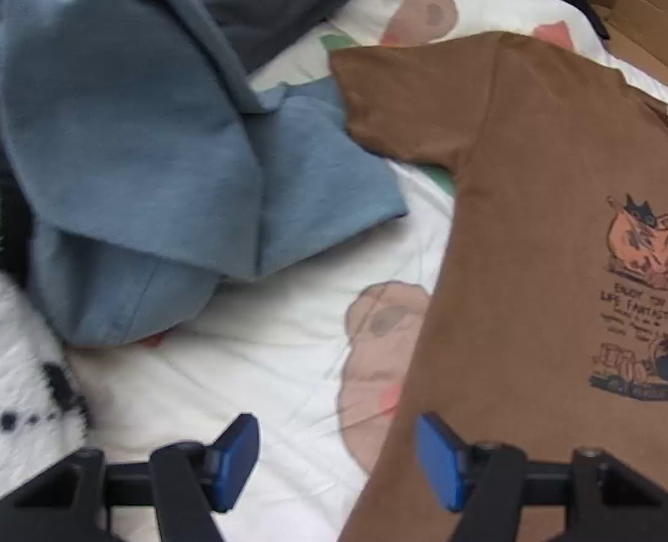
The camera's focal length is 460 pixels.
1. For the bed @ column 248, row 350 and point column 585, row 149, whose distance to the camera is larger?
point column 585, row 149
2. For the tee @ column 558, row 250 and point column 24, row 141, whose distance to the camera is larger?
the tee @ column 558, row 250
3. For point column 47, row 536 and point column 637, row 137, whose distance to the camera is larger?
point column 637, row 137
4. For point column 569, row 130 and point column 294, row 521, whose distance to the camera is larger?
point column 569, row 130
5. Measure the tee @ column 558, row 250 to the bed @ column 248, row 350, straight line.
28.2 centimetres
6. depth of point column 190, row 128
27.1 centimetres
